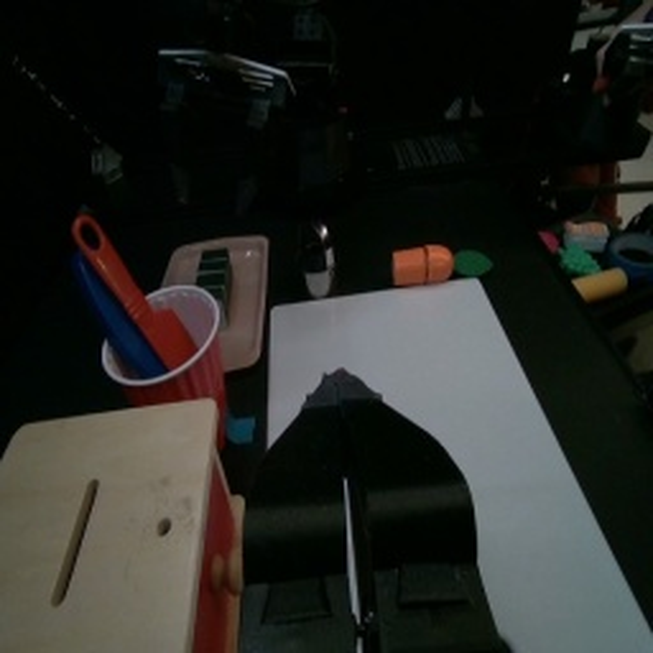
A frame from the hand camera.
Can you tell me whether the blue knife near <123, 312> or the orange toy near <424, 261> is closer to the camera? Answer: The blue knife, I think.
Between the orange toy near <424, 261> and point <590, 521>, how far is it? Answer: approx 26.7 centimetres
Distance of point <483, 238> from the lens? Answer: Estimated at 55.8 centimetres.
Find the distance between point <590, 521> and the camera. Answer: I'd say 30.9 centimetres.
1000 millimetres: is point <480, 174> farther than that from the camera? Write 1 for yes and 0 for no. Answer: 0
